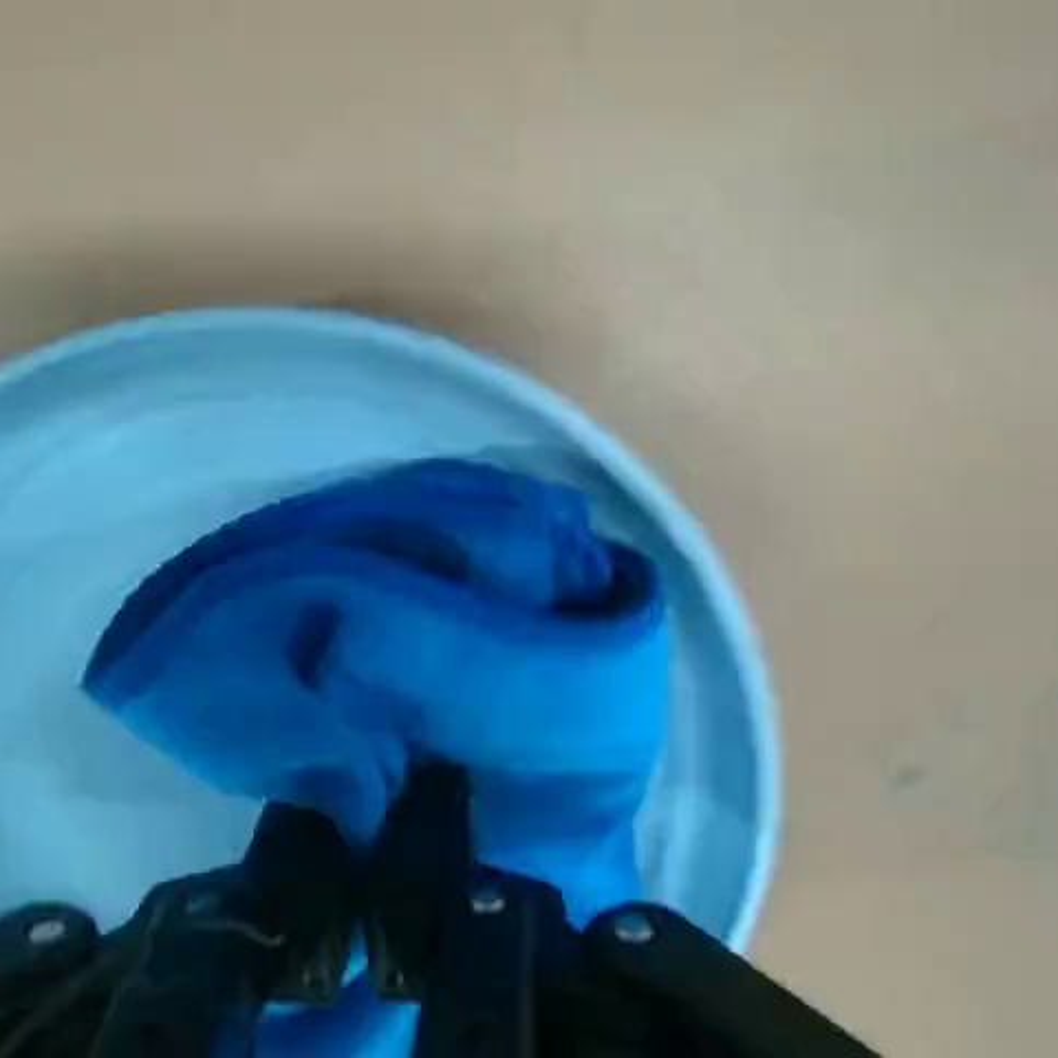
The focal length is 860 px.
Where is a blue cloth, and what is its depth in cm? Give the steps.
Position in the image: (437, 607)
Edges: (345, 831), (473, 463)
Apparent size = √((473 − 345)² + (831 − 463)²) = 390 px
Real size ≈ 6.9 cm
Depth = focal length × real size / apparent size = 860 × 6.9 / 390 = 15.2 cm
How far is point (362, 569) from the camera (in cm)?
14.4
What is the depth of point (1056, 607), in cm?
18.5
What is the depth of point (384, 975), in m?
0.109
